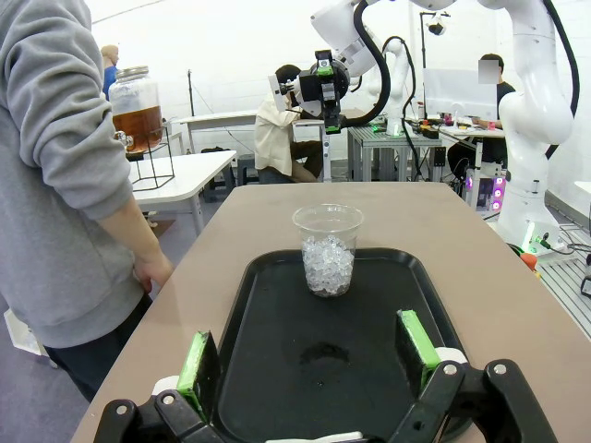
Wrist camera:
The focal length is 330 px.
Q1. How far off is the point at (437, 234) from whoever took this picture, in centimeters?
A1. I'd estimate 59.6 cm.

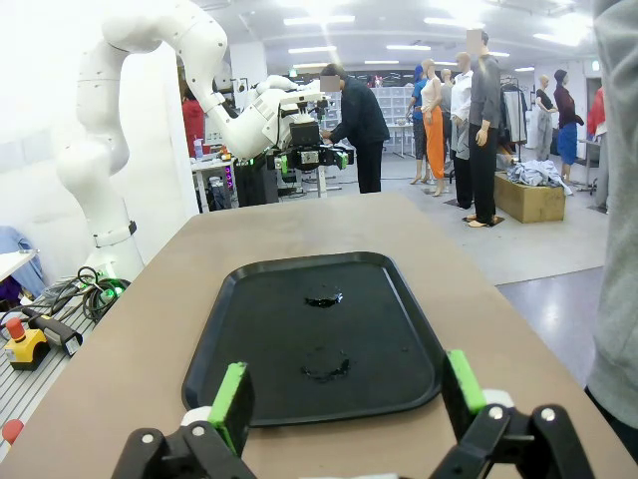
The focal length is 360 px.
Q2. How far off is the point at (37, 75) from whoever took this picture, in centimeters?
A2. I'd estimate 143.8 cm.

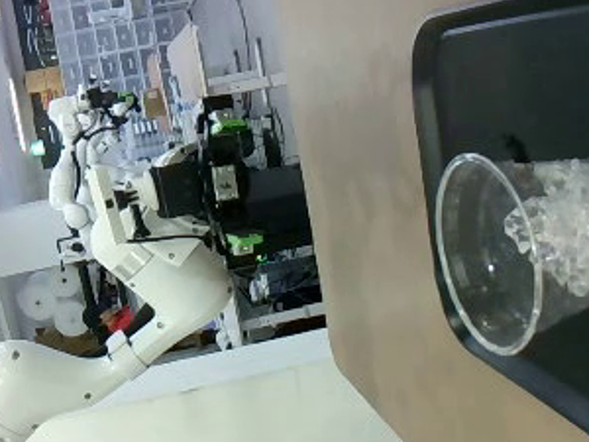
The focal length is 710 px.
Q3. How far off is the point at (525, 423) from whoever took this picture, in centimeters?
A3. I'd estimate 50.8 cm.

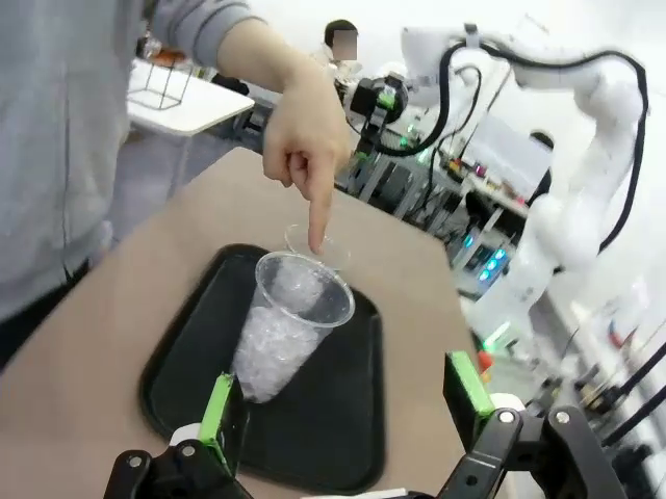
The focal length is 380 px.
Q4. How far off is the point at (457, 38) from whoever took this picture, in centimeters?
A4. I'd estimate 60.7 cm.

